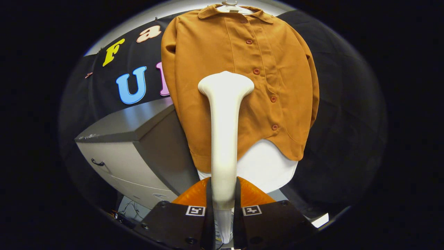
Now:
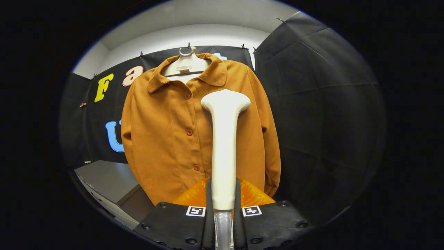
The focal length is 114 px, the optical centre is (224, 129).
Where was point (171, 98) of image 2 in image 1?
[228, 21]
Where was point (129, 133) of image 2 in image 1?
[173, 46]
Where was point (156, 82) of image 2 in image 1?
[211, 12]
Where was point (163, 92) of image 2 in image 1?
[217, 18]
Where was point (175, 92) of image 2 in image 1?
[231, 19]
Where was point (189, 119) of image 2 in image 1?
[249, 33]
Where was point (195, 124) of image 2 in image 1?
[254, 39]
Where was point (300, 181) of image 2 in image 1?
[321, 131]
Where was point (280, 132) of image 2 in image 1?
hidden
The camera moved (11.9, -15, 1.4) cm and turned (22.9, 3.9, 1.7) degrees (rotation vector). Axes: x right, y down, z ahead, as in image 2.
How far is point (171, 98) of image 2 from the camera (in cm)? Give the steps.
Same point in image 1: (228, 21)
Lens distortion: too large to triangulate
Depth ~ 25.4 cm
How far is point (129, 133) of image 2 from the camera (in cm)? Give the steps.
Same point in image 1: (173, 46)
Lens distortion: too large to triangulate
Depth ~ 23.2 cm
